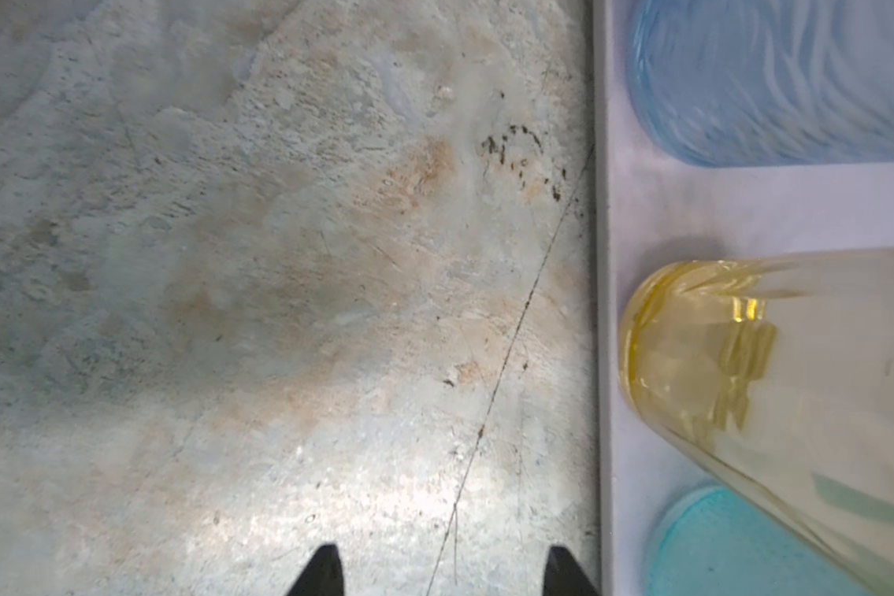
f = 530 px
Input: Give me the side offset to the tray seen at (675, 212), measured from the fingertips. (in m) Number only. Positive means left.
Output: -0.085
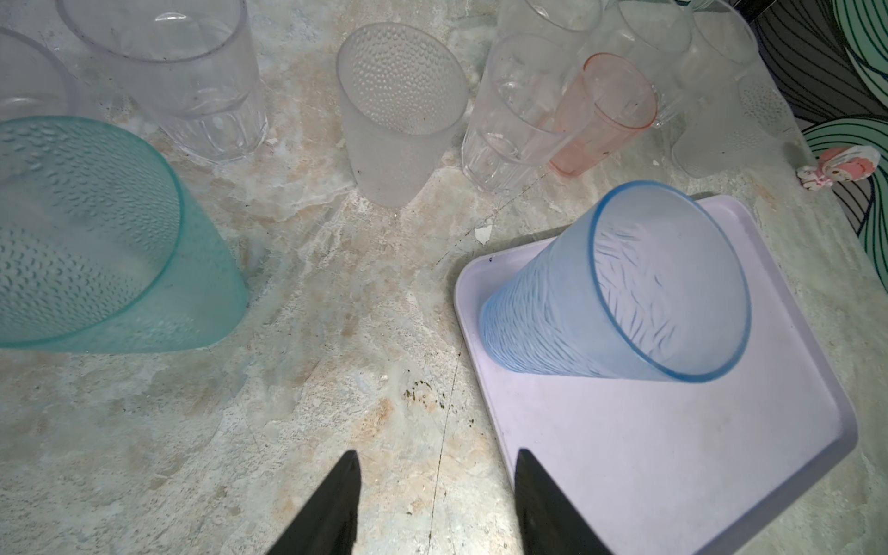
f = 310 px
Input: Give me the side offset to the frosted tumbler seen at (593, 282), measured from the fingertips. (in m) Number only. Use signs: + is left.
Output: -0.060
